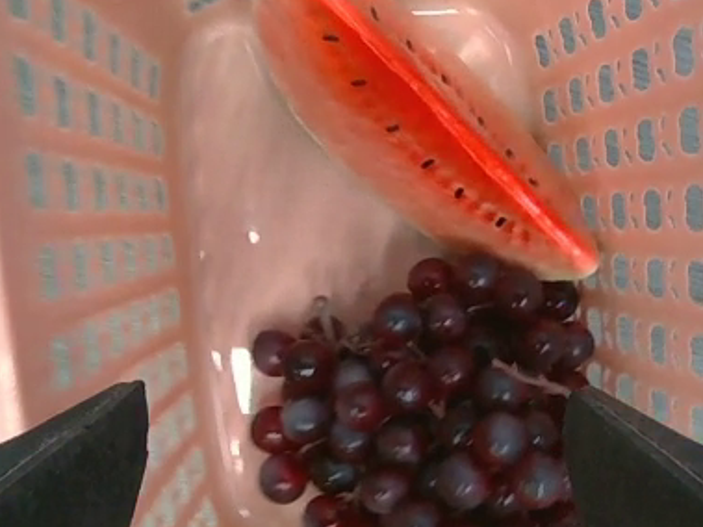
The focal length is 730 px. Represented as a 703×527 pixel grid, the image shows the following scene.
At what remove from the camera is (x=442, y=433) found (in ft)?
0.823

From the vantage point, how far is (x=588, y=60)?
26.2 cm

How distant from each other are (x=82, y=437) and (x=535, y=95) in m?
0.249

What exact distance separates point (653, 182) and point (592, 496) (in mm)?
134

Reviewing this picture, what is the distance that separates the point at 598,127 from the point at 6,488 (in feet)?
0.755

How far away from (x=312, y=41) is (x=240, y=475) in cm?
18.7

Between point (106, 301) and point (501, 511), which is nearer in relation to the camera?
point (106, 301)

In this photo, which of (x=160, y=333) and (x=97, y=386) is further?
(x=160, y=333)

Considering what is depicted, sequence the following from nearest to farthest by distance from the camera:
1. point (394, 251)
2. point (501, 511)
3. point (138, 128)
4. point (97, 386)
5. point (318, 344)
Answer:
point (97, 386) < point (501, 511) < point (138, 128) < point (318, 344) < point (394, 251)

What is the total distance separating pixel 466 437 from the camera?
0.795 ft

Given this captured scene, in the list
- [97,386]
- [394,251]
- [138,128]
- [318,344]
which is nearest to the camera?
[97,386]

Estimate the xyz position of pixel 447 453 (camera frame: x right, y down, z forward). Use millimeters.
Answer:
(33, 65, 244)

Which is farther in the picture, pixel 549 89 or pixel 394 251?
pixel 394 251

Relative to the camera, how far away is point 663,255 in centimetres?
23.0

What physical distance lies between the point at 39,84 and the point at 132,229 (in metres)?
0.074

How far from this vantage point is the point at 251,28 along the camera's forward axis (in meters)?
0.313

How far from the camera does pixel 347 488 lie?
287mm

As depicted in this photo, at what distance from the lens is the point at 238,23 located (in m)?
0.310

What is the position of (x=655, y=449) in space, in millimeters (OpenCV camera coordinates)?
(44, 27, 102)

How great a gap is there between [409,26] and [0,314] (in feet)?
0.586

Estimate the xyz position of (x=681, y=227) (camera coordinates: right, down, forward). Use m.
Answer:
(0.100, -0.011, 0.219)

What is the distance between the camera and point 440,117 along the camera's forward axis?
247 mm

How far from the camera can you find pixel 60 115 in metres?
0.194
